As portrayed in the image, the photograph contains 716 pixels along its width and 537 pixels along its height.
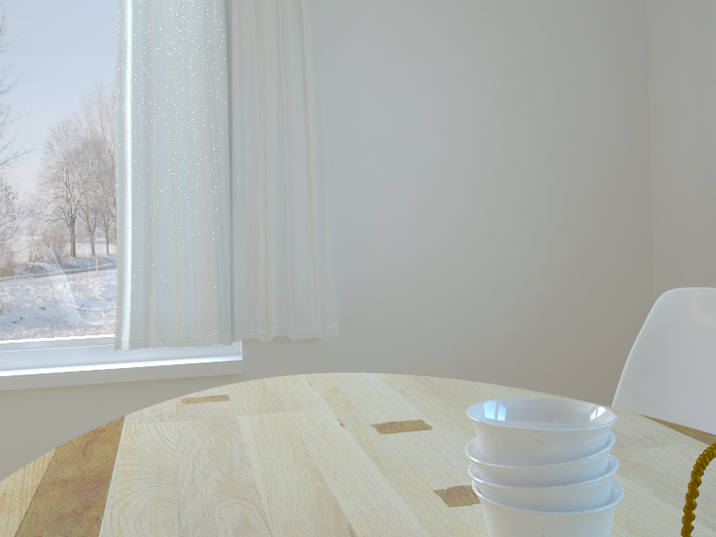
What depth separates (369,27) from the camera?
3.01 metres

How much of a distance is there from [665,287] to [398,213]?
114cm

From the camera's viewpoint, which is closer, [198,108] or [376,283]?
[198,108]

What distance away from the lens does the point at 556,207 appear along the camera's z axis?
10.6 ft

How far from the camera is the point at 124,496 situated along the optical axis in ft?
3.55

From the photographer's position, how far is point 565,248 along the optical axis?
325cm

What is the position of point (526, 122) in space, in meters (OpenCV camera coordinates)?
(0.67, -0.58, 3.18)

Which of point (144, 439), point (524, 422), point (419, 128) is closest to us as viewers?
point (524, 422)

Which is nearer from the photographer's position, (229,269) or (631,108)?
(229,269)

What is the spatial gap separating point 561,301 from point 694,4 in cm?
125

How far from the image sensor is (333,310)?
297 cm

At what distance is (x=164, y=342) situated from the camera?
2801 millimetres

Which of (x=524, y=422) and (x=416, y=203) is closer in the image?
(x=524, y=422)

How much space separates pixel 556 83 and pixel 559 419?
99.8 inches

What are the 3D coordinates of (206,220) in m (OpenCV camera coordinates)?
(-0.53, -0.17, 2.80)

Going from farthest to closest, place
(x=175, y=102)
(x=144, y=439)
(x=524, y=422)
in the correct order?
(x=175, y=102), (x=144, y=439), (x=524, y=422)

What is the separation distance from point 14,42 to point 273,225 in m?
1.13

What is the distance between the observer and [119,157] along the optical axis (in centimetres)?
282

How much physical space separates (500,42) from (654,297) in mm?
1235

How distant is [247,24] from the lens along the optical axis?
2.84 metres

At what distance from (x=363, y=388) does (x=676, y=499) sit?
0.74m

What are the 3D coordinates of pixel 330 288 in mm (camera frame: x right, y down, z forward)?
(-102, 72, 2968)

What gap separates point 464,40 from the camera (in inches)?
122
